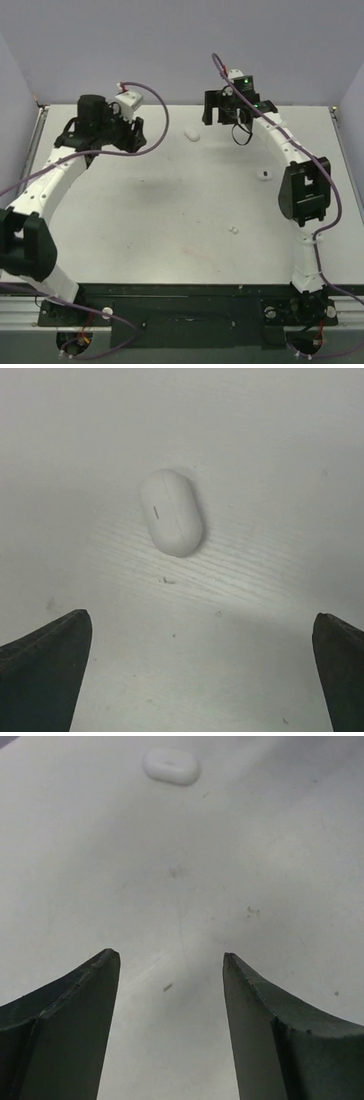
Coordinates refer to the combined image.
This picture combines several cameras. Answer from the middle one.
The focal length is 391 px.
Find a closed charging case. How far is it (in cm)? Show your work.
Location: (171, 511)
Endpoints: (159, 469), (185, 556)
Size in the image = sqrt((185 - 159)^2 + (556 - 469)^2) = 91 px
Actual size ≈ 6.8 cm
Depth = focal length * actual size / size in the image = 391 * 6.8 / 91 = 29.2 cm
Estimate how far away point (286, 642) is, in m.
0.284
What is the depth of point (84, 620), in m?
0.145
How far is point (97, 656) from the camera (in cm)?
31.4
